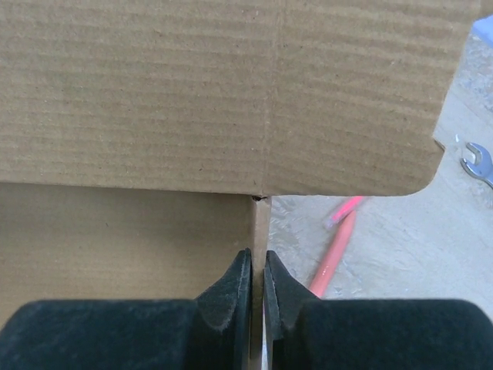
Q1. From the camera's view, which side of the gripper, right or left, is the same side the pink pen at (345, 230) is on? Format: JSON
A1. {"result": "right"}

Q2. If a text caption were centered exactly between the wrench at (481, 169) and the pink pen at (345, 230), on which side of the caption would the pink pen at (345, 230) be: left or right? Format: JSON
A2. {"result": "left"}

